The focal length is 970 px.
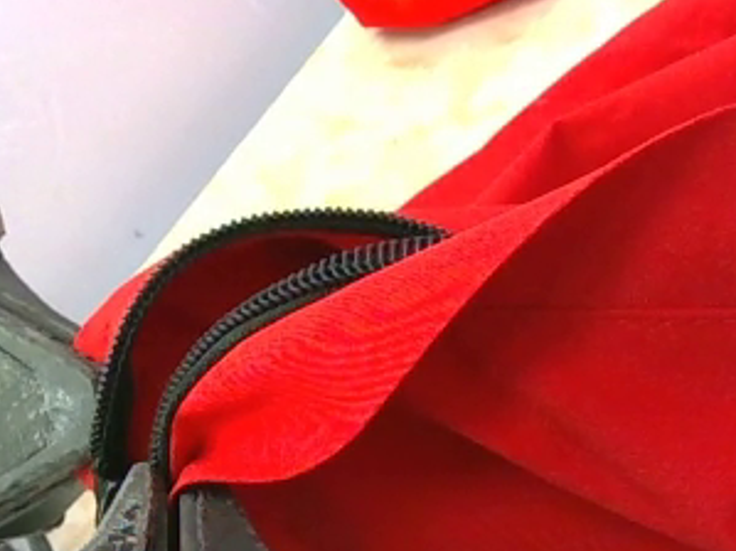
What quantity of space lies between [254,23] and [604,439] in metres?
0.668

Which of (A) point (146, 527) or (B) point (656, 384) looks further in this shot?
(B) point (656, 384)

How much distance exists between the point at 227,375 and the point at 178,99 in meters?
0.674

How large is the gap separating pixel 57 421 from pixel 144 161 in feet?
2.137

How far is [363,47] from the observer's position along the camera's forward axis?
28.23 inches

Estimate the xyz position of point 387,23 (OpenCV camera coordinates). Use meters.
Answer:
(0.011, -0.165, 0.665)

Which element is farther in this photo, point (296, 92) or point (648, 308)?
point (296, 92)

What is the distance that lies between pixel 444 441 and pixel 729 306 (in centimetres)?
6.6

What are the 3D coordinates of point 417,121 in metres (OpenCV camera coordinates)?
(0.027, -0.089, 0.589)

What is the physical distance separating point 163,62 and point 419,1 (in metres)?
0.250

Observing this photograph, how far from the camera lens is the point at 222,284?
0.575 ft

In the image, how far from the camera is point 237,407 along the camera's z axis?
0.151m

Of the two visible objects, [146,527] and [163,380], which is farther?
[163,380]

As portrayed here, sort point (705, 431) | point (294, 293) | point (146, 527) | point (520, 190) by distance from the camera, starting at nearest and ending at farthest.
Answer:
point (146, 527), point (294, 293), point (705, 431), point (520, 190)

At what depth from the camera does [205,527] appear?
0.117 metres

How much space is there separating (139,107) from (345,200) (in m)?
0.273

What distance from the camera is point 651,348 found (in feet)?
0.710

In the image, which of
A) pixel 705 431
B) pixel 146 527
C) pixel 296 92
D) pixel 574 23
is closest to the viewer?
pixel 146 527

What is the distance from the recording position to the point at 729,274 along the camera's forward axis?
21.5 cm

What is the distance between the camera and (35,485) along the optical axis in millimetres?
169

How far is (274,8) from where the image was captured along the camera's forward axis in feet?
2.695

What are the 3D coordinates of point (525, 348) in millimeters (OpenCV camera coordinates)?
(33, 16, 214)

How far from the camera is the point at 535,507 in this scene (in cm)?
21.0
